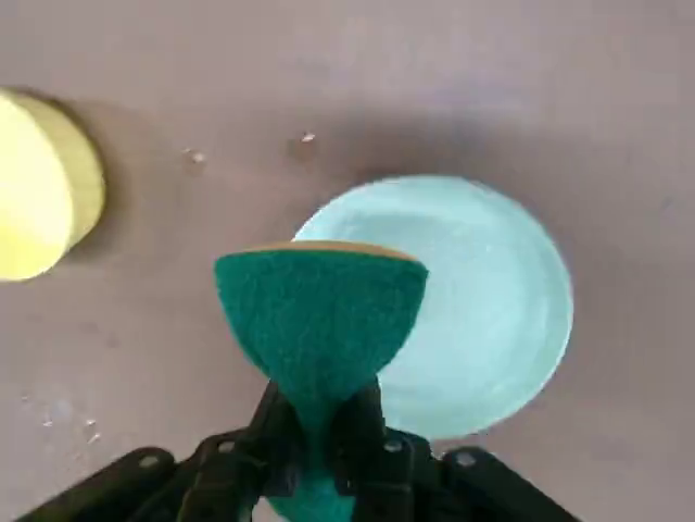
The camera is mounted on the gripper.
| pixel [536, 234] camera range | 9.2 inches |
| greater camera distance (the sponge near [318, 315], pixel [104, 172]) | Pixel [104, 172] |
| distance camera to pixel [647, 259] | 9.6 inches |
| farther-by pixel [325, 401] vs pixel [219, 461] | 1.2 inches |
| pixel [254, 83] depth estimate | 9.4 inches |
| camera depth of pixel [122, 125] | 10.2 inches |
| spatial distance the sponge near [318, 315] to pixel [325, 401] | 1.0 inches |
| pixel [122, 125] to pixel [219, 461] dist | 9.4 inches |
